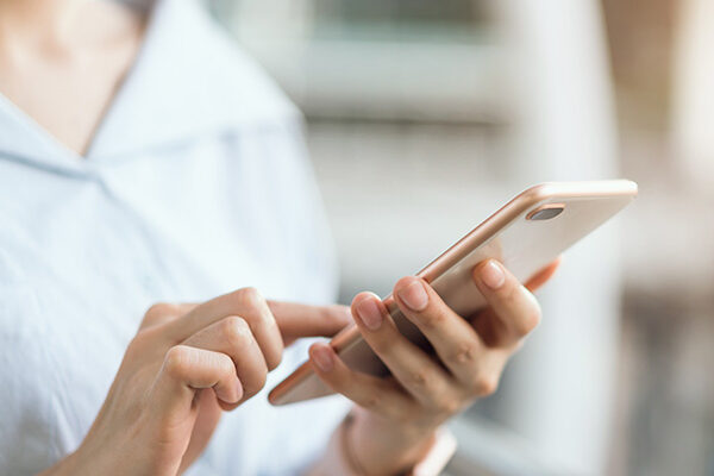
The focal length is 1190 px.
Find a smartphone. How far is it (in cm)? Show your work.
Position in the image: (496, 240)
Opposite edges: (271, 401), (625, 180)
Size in the image = sqrt((625 - 271)^2 + (401 - 180)^2) = 417 px
Real size ≈ 15.6 cm
Distance = focal length * real size / size in the image = 1190 * 15.6 / 417 = 44.5 cm
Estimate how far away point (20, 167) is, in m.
0.549
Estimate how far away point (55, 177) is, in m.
0.557
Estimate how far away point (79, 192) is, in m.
0.561
